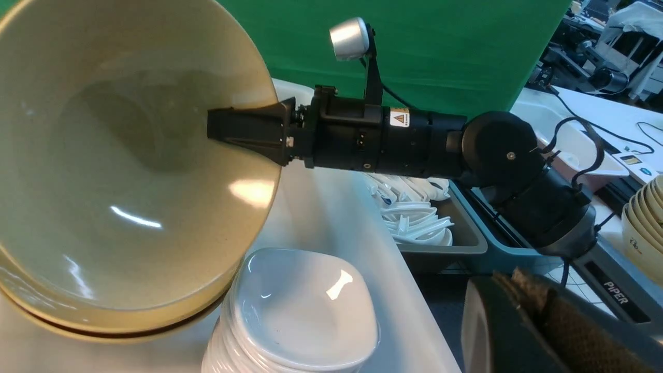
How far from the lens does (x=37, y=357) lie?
41.1cm

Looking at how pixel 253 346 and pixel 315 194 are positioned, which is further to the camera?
pixel 315 194

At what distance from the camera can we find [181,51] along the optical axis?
0.356m

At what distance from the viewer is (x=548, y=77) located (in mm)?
1789

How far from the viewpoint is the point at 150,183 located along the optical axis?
1.313 ft

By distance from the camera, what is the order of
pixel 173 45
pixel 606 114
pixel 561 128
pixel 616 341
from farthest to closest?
pixel 606 114 → pixel 561 128 → pixel 173 45 → pixel 616 341

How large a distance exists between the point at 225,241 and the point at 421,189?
1.283 ft

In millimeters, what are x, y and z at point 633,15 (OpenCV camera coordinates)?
(2610, -1542, 4078)

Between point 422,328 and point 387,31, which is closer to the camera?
point 422,328

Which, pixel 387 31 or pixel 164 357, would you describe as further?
pixel 387 31

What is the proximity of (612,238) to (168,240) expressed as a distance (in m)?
0.974

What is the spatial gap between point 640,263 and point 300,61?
0.759 meters

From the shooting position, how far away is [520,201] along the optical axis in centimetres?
39.2

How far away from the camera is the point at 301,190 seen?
676mm

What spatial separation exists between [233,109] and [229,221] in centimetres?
9.6

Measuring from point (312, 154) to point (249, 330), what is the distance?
0.480 ft

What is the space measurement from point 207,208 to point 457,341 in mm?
390

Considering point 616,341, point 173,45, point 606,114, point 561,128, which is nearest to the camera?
point 616,341

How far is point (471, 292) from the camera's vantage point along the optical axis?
0.368 feet

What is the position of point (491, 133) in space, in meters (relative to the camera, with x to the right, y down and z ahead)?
(0.124, -0.046, 0.367)

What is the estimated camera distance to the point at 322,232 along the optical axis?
0.598 metres

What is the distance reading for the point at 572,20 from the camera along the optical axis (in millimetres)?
1640

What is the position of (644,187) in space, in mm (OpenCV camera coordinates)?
(615, -9, 929)
